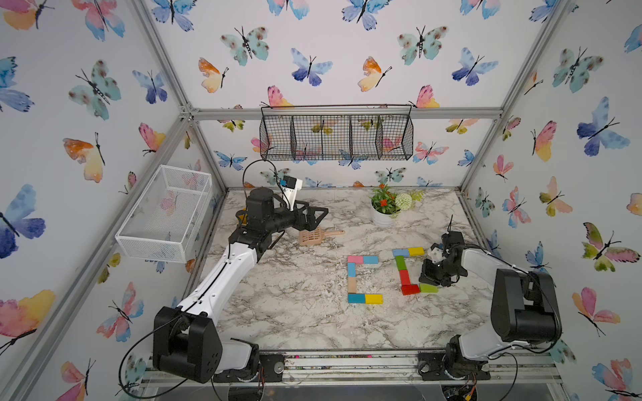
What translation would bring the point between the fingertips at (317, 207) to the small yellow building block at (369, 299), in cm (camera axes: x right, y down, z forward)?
17.5, 32.1, 10.9
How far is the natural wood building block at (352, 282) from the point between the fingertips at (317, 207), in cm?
33.2
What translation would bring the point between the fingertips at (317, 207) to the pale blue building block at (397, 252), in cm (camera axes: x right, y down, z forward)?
30.6, 17.8, 23.1
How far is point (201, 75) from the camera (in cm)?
86.4
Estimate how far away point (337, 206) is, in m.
1.167
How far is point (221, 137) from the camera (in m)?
1.046
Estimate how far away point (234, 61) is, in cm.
83.7
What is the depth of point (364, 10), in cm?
73.7
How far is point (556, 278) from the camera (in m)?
0.765
